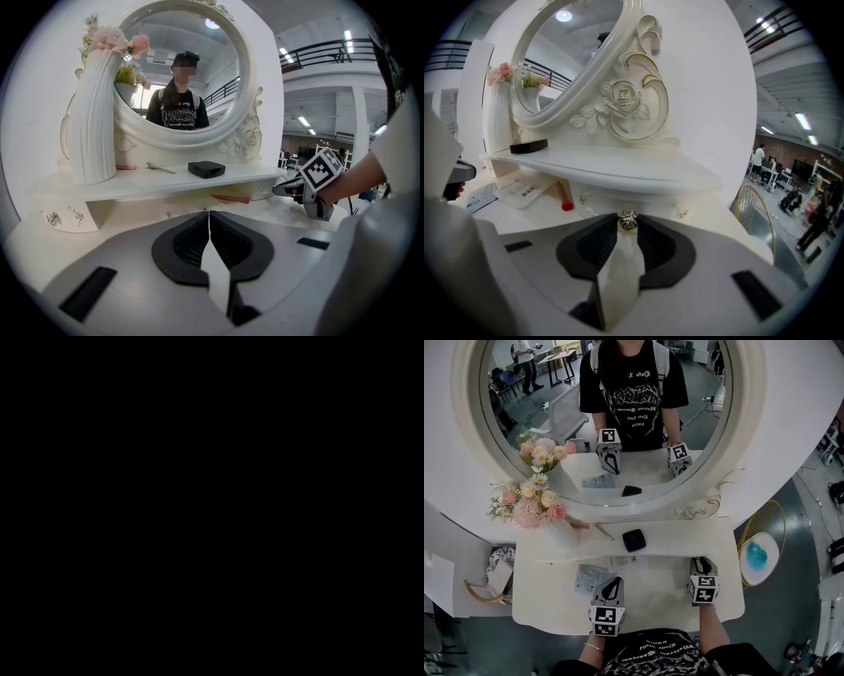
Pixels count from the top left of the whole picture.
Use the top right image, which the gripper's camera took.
Which is nearer to the camera, would you say: the drawer at <641, 204> or the shelf at <621, 172>?
A: the shelf B: the drawer
A
Point <631, 76>: more than 11 cm from the lens or not?
A: No B: Yes
B
Which is nearer in depth, point <554, 201> or point <693, 142>?
A: point <693, 142> B: point <554, 201>
B
Estimate the real-world distance between the drawer at <641, 204> and the shelf at <621, 172>.
A: 2.4 cm B: 4.8 cm
B
